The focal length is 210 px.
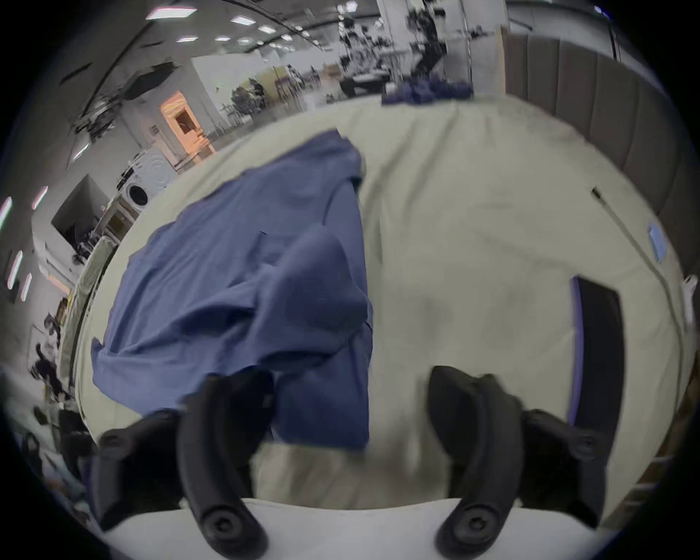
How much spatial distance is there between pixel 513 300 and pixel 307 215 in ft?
0.635

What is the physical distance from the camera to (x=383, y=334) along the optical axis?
0.124 m

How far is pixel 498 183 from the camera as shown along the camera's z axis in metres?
0.176

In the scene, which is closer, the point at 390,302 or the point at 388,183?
the point at 390,302

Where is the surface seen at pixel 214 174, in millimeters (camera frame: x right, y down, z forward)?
(-324, -253, 386)

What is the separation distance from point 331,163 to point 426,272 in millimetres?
194

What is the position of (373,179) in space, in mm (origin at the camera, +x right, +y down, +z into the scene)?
(27, -113, 212)

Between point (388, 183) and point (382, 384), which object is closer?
point (382, 384)

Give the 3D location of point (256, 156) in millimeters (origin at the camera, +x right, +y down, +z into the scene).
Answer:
(-199, -264, 362)

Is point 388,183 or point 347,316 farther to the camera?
point 388,183

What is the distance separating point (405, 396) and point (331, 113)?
0.623 metres

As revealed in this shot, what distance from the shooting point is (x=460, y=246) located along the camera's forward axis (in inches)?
5.74

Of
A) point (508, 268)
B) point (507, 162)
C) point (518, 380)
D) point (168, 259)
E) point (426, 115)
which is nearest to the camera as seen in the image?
point (518, 380)

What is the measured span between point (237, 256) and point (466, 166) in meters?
0.279

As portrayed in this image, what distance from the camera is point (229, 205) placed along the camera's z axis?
26.0 cm

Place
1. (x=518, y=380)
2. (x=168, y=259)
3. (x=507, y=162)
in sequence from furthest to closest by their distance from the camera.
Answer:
(x=168, y=259), (x=507, y=162), (x=518, y=380)

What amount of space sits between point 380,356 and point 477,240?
11.8 cm

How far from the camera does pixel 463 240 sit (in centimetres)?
14.8

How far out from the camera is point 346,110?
0.429 metres

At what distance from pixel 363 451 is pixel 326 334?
0.073m

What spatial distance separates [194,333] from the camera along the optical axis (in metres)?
0.138

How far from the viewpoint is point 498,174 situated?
0.602ft

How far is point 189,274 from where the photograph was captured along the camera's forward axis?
189mm
